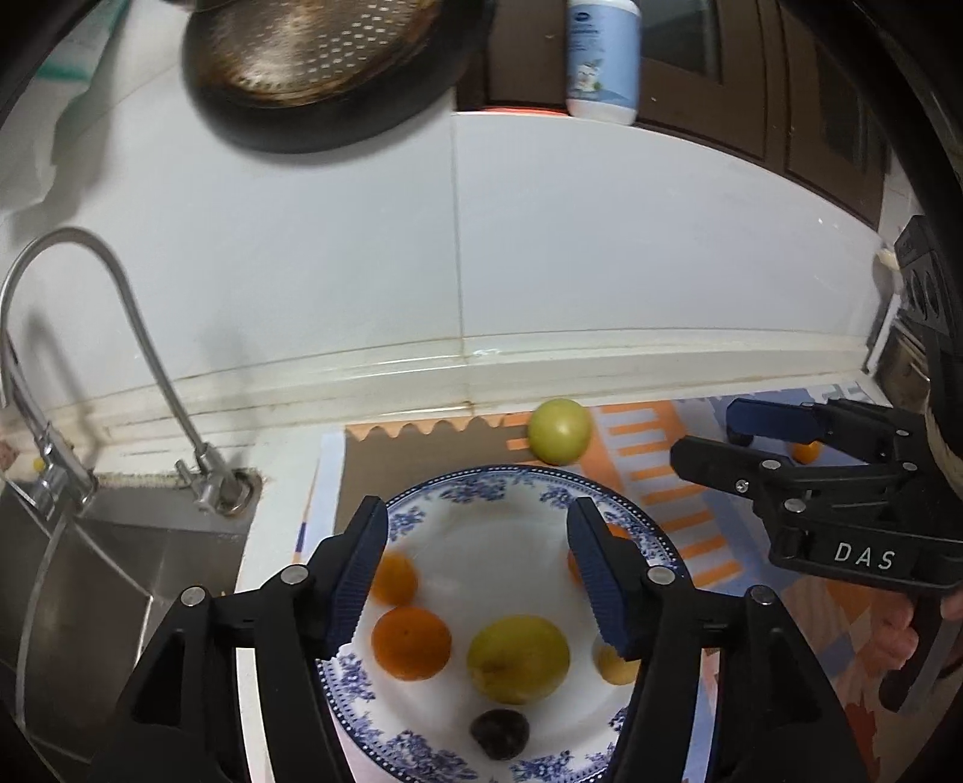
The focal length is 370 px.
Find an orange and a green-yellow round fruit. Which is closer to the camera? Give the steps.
Orange: at (409, 637), depth ≈ 14.7 cm
Green-yellow round fruit: at (560, 425), depth ≈ 26.2 cm
Comparison: 14.7 < 26.2
Closer to the camera: orange
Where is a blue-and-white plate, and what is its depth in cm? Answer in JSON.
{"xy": [483, 533], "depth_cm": 22.7}
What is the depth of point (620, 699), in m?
0.136
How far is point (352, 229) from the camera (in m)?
0.238
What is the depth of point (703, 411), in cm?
31.4
